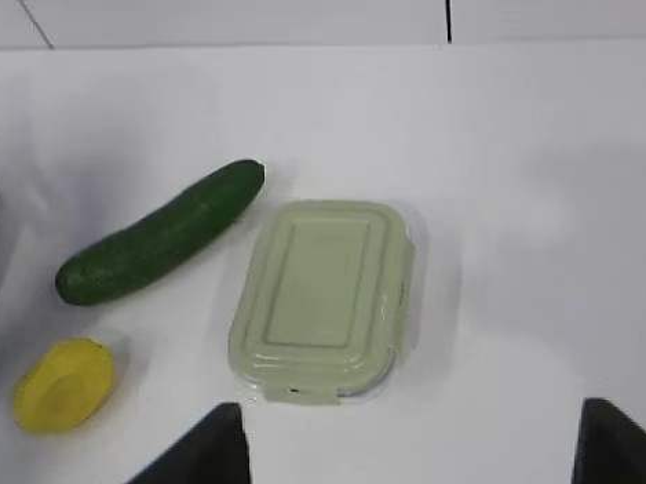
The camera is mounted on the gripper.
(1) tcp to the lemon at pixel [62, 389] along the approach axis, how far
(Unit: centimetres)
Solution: 28.0 centimetres.
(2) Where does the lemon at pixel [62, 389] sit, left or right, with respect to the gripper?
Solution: Left.
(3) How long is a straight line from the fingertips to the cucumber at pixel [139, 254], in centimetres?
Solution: 41.6 centimetres.
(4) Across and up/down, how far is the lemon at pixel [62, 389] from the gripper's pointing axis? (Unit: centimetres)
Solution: 21.5 centimetres left, 15.5 centimetres down.
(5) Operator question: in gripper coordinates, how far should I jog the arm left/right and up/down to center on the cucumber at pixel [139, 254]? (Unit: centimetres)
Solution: 18.4 centimetres left, 9.4 centimetres down.
